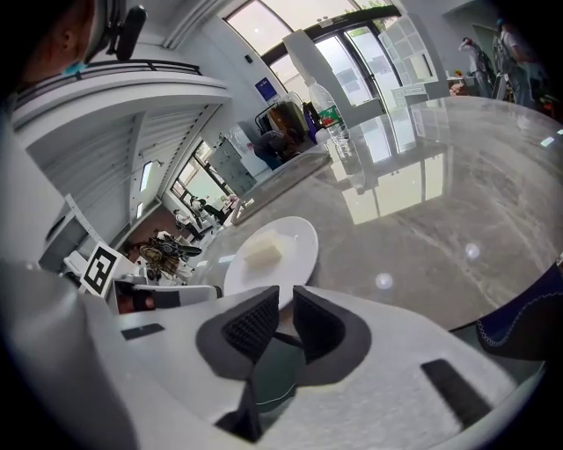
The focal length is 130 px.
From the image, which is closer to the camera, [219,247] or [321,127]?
[219,247]

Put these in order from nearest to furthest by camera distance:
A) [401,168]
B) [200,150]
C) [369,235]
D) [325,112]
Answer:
1. [369,235]
2. [401,168]
3. [325,112]
4. [200,150]

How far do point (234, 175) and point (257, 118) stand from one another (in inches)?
56.63

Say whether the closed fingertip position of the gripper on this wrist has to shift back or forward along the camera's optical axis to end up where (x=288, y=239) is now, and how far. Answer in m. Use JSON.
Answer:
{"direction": "forward", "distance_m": 0.068}

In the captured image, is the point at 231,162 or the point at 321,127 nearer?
the point at 321,127

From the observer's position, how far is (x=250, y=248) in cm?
17.9

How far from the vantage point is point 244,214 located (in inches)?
15.84

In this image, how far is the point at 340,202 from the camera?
7.15 inches

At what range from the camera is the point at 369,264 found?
10.1cm

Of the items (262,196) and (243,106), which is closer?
(262,196)

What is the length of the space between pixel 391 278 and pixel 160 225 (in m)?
6.291

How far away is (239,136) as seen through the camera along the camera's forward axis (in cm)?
243.3

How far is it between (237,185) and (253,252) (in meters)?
3.450

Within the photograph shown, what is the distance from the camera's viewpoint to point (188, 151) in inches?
128.83

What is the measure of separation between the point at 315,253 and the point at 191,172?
5.216 m

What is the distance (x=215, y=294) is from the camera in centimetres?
13.7

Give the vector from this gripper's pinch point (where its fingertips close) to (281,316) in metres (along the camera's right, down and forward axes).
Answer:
(0.006, 0.039, 0.002)

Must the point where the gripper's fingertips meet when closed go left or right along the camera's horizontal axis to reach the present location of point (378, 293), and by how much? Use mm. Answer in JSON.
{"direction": "right", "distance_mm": 80}

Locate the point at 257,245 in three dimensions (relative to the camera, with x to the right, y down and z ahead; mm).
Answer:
(-35, 35, 175)

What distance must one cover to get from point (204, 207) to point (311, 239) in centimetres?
313.9

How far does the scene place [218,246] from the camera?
1.109 feet

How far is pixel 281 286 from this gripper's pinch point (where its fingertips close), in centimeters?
2.7

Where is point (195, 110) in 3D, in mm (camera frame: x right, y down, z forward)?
(-2000, -2513, 2179)

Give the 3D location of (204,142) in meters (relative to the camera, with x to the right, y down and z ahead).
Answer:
(-2.317, -2.275, 3.254)

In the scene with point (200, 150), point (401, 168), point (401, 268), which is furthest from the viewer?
point (200, 150)

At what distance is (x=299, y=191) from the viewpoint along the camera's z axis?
0.950 ft

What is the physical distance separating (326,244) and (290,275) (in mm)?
53
